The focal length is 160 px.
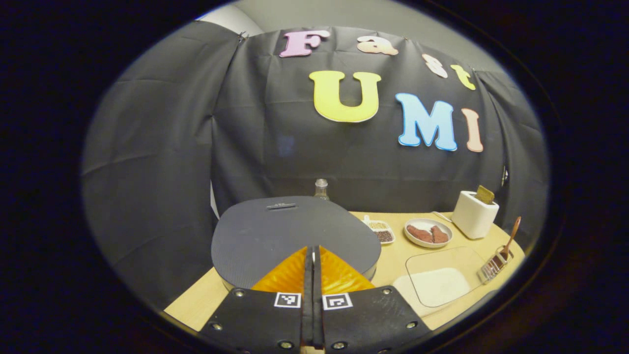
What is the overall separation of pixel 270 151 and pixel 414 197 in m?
0.761

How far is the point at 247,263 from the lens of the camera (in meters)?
0.146

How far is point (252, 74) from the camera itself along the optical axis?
66.6 centimetres

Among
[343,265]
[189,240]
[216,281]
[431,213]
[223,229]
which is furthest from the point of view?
[431,213]

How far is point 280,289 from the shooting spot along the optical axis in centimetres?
7.6

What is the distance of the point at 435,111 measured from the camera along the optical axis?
54.6 centimetres

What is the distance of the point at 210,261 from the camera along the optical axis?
2.133ft

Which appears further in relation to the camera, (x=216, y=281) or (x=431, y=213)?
(x=431, y=213)

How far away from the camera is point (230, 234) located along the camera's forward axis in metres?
0.197

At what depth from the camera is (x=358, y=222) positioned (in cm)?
23.4

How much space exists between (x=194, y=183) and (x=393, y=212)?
3.356 ft

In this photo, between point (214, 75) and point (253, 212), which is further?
point (214, 75)

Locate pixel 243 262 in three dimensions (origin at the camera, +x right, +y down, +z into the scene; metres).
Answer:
(-0.083, 0.111, 0.146)

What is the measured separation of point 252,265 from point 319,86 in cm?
78.7

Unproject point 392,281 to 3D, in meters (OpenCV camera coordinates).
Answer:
(0.192, 0.287, 0.268)

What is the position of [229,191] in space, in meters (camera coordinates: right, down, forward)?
(-0.475, 0.079, 0.791)

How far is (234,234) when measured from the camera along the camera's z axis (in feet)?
0.654

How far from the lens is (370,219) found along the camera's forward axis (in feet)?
2.101

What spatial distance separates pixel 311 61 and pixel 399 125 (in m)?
0.594

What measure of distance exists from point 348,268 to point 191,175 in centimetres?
81.0

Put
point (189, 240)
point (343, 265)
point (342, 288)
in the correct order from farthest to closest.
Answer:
point (189, 240) → point (343, 265) → point (342, 288)

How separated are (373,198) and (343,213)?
1.661ft

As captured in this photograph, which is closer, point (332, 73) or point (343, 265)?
point (343, 265)
